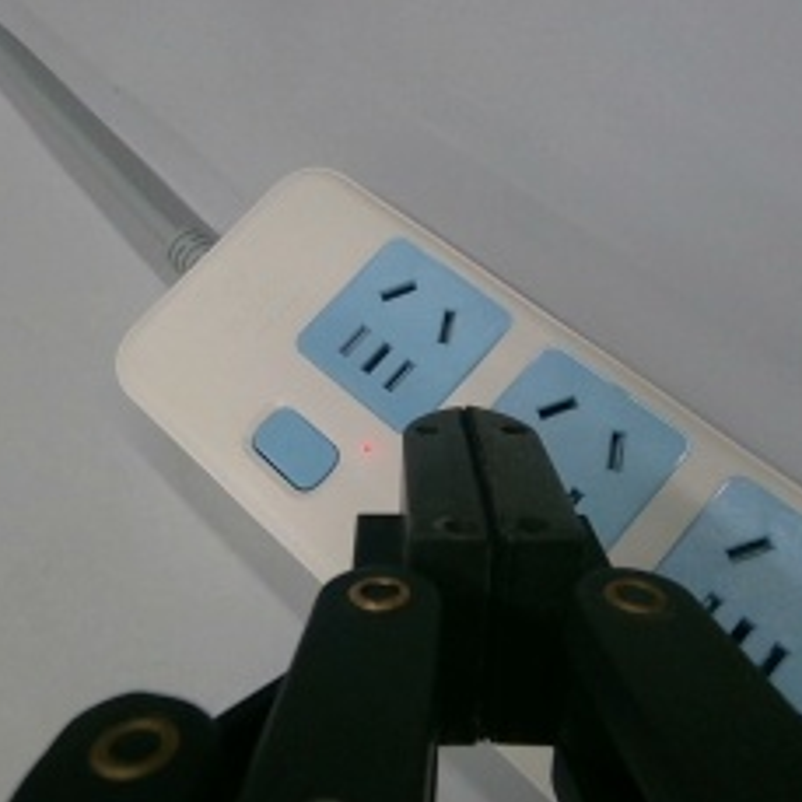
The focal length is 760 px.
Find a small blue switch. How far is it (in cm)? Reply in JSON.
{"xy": [288, 443], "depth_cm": 15.4}
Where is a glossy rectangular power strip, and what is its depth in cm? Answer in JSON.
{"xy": [337, 327], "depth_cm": 16.0}
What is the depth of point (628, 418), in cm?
14.3
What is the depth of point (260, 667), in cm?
16.8
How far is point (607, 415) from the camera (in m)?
0.144
